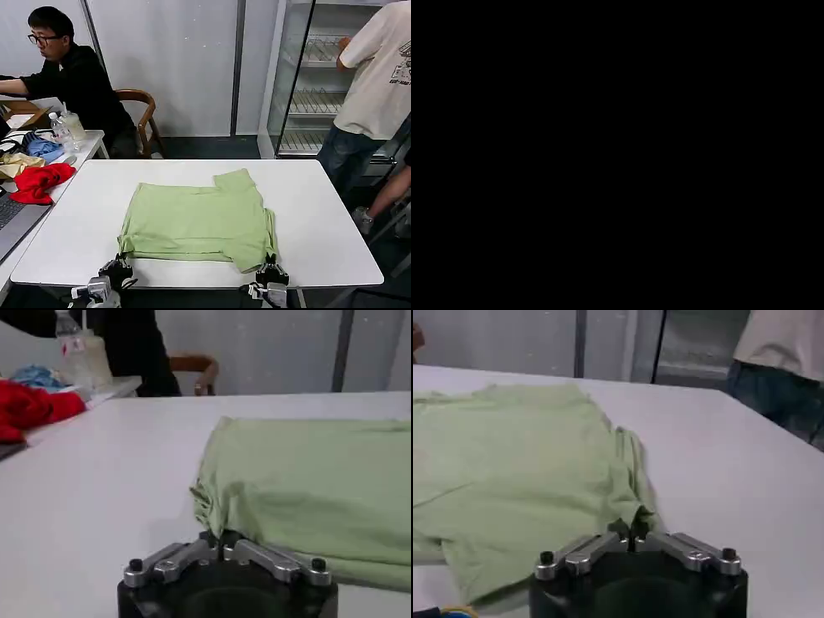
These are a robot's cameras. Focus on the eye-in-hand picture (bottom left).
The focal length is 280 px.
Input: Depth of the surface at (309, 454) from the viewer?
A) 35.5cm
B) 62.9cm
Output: A) 35.5cm
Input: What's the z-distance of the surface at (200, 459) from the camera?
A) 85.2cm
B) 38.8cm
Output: B) 38.8cm
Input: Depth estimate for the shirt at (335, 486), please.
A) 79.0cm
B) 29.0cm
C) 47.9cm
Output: B) 29.0cm
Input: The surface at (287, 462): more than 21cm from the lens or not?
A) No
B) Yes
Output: B) Yes
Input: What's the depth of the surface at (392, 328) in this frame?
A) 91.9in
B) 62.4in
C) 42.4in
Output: B) 62.4in
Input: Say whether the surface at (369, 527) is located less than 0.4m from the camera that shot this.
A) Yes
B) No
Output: A) Yes
